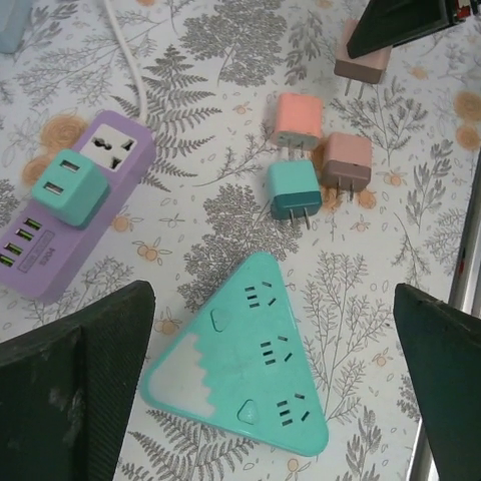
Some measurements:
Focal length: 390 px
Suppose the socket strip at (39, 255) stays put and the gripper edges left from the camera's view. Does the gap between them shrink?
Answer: yes
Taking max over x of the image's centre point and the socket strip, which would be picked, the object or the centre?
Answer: the centre
